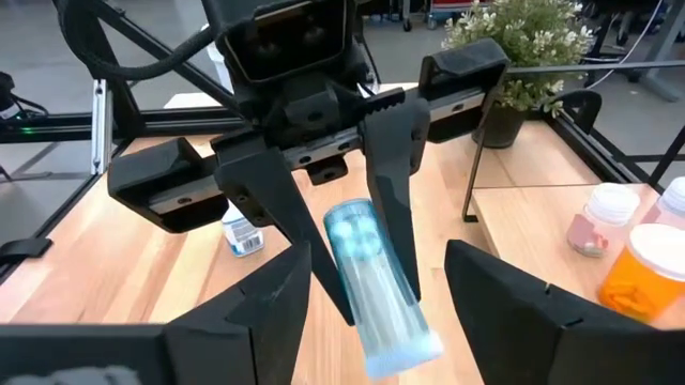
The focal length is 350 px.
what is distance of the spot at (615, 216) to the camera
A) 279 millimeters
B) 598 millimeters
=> A
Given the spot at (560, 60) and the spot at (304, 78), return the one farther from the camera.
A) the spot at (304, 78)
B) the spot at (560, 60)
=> B
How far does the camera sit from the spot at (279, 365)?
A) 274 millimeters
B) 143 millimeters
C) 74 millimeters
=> C
